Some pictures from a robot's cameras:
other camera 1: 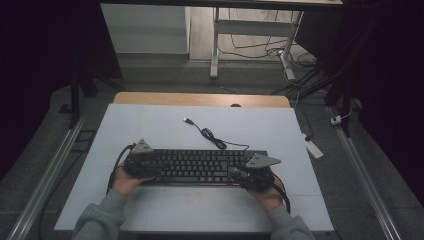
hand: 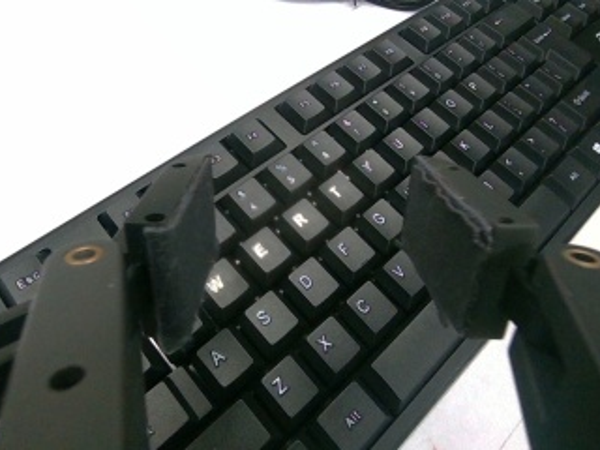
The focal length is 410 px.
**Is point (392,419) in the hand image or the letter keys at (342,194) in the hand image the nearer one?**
point (392,419) in the hand image

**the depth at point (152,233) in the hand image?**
approximately 0.077m

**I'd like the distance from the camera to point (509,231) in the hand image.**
approximately 0.079m

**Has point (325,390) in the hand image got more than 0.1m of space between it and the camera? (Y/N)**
Y

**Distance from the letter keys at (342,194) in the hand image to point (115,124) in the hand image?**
approximately 0.110m

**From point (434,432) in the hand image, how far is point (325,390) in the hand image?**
approximately 0.044m

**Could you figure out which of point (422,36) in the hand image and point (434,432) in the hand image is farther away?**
point (422,36) in the hand image

